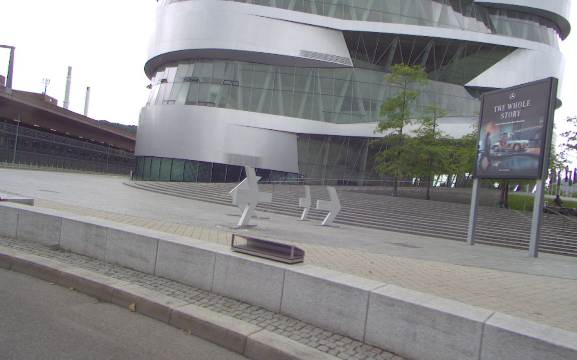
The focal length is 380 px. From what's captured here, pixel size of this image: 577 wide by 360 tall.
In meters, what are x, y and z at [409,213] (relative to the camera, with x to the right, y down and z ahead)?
(7.95, 2.16, 24.92)

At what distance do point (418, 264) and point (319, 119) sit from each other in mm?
49478

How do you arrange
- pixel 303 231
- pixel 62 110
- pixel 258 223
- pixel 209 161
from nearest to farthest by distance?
pixel 303 231
pixel 258 223
pixel 209 161
pixel 62 110

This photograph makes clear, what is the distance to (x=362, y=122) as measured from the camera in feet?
190

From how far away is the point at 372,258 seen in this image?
8543 mm

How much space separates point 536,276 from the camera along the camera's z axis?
8628 millimetres

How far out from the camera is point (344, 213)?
949 inches

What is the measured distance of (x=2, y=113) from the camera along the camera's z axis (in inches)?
2587

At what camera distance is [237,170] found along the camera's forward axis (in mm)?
55408

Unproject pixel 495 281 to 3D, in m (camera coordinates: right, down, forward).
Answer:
(4.15, 1.97, 7.53)

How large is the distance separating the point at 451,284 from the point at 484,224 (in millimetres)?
18447

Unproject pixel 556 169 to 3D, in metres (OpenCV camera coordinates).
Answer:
(21.65, -0.76, 30.49)

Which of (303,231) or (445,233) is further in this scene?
(445,233)

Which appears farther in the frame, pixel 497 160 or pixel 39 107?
pixel 39 107

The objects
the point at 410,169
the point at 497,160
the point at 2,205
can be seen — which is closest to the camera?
the point at 2,205

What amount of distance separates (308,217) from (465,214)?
12.0 metres

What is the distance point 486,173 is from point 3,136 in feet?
225

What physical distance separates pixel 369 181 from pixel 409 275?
189ft

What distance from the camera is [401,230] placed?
2042 cm

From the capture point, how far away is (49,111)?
234 ft

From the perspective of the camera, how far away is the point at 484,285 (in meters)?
7.05

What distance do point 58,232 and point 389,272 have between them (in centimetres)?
576

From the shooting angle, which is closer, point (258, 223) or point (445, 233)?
point (258, 223)
